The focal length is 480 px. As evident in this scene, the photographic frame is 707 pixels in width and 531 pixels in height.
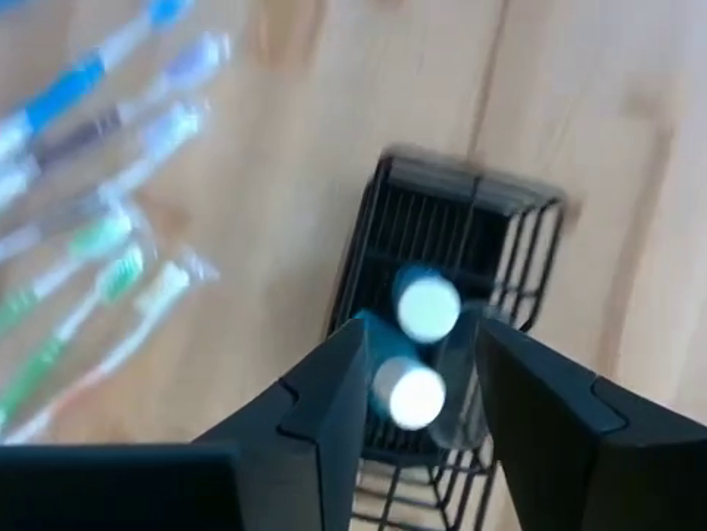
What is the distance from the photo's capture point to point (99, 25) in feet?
0.91

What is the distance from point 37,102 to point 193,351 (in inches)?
6.44

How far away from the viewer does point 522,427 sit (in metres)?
0.08

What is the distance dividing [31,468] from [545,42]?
315 mm

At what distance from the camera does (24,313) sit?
280 millimetres

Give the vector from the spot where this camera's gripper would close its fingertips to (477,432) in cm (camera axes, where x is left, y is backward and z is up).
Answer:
(-3.4, -8.8, -5.2)

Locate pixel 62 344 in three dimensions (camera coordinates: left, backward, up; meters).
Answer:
(0.163, -0.280, -0.044)

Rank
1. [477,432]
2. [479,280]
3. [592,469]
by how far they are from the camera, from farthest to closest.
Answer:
[479,280] > [477,432] > [592,469]

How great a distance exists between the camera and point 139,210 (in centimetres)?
27.9

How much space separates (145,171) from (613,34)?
288mm

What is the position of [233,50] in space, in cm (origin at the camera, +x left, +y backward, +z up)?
(6.8, -27.7, 12.2)

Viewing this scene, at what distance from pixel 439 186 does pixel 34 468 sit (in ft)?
0.85

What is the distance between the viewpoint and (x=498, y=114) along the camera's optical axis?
0.28 meters

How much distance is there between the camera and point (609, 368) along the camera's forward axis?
0.934 ft

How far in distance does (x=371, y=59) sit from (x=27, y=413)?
0.922 ft

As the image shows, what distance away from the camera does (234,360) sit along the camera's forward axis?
0.931ft

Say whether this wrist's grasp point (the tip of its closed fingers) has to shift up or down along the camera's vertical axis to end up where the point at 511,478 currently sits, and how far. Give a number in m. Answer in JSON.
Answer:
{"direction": "down", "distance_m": 0.021}

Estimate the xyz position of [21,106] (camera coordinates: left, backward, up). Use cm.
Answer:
(18.4, -27.6, 8.8)

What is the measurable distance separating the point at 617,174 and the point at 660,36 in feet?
0.29

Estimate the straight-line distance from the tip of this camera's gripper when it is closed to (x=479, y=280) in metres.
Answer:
0.17

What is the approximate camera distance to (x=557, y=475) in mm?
69

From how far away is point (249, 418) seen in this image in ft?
0.21

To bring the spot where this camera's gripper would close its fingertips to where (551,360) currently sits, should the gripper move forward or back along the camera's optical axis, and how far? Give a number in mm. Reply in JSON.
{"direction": "back", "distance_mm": 28}

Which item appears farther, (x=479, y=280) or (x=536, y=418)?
(x=479, y=280)

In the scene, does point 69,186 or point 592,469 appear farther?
point 69,186

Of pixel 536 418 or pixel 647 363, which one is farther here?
pixel 647 363

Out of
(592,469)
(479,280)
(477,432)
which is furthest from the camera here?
(479,280)
